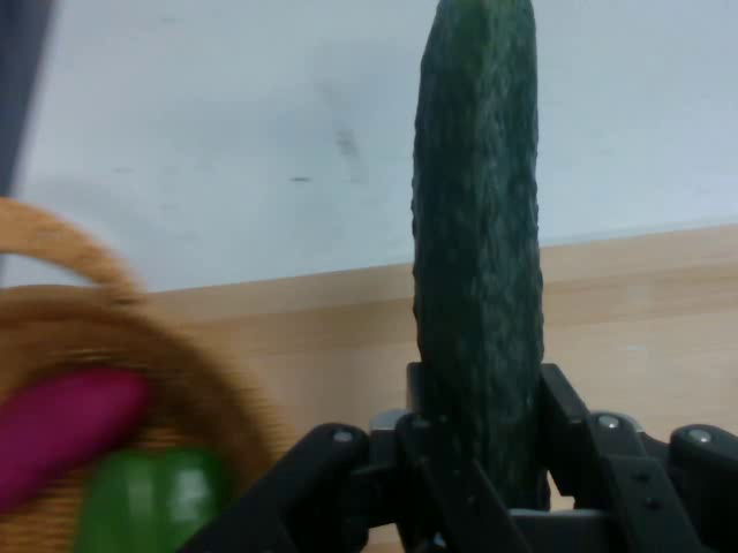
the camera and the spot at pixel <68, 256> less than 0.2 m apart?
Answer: no
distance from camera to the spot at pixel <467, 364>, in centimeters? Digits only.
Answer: 15.0
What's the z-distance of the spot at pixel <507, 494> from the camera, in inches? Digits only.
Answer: 5.9
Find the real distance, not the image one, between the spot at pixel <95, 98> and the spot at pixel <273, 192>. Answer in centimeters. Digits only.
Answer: 13.2
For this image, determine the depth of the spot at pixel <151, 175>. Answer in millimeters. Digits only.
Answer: 399
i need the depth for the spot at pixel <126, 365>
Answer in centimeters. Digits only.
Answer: 33.0
